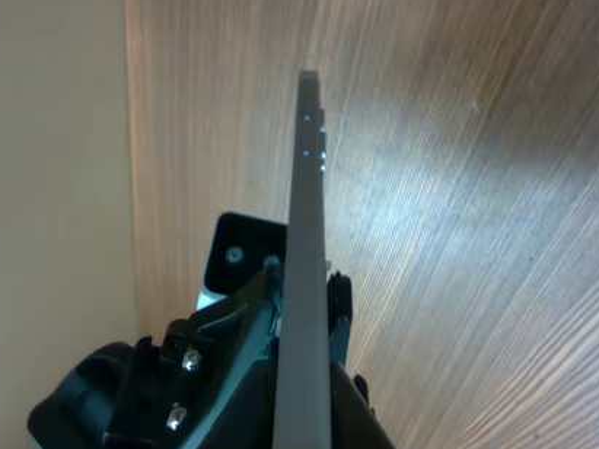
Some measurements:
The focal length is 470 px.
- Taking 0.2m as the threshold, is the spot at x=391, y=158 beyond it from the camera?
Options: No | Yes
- Yes
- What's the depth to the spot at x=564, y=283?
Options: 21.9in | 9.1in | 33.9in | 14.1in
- 14.1in
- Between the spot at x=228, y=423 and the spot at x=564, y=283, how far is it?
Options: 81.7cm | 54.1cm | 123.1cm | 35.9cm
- 35.9cm
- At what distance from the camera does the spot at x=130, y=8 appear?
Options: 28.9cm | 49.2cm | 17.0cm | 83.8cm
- 49.2cm
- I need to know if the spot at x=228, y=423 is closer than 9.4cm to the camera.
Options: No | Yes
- Yes
